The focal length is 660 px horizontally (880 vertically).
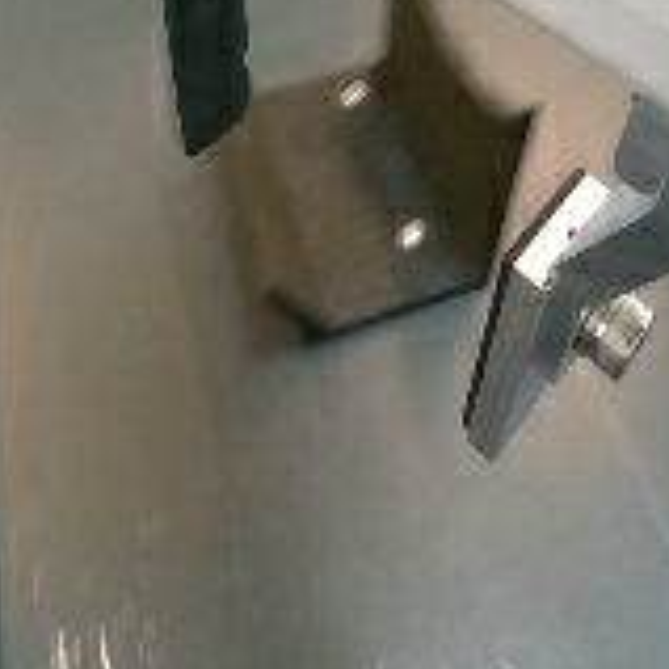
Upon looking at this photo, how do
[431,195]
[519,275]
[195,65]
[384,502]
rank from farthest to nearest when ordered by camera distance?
1. [431,195]
2. [384,502]
3. [195,65]
4. [519,275]

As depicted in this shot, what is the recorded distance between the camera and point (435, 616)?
9.11 inches

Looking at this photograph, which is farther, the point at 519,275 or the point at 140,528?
the point at 140,528

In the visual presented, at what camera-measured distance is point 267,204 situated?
0.927 feet

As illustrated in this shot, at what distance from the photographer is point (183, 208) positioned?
31.4 centimetres

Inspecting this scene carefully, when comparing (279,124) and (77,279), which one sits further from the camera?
(279,124)

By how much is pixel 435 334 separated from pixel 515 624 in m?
0.10

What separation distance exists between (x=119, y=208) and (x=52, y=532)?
125 millimetres

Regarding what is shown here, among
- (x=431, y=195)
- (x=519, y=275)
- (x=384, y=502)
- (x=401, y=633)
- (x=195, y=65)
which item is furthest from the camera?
(x=431, y=195)

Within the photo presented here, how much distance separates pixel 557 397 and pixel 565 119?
13.3cm

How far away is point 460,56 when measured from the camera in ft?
0.93

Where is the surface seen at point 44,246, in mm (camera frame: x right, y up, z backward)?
(-135, 31, -301)

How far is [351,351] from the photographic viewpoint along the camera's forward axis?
0.28m

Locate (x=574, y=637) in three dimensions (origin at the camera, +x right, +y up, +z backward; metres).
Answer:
(0.084, -0.080, -0.230)

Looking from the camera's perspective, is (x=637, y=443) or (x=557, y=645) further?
(x=637, y=443)

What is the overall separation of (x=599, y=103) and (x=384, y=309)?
166 millimetres

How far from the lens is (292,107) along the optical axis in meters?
0.34

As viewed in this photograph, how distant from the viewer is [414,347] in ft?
0.93

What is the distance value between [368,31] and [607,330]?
11.85 inches

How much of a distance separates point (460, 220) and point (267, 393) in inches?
4.17

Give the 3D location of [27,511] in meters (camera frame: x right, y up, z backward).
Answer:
(-0.117, -0.050, -0.242)

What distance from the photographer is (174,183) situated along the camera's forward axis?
12.66 inches

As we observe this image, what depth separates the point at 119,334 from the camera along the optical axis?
28.1cm
